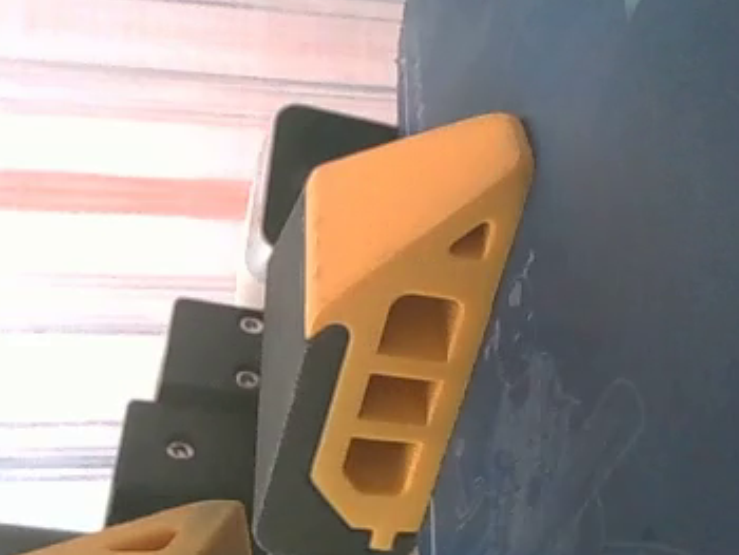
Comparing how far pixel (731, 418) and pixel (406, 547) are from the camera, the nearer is pixel (731, 418).
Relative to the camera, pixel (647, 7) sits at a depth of eight centimetres.
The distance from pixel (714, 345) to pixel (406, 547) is eight centimetres.
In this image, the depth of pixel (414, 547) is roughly thirteen centimetres.
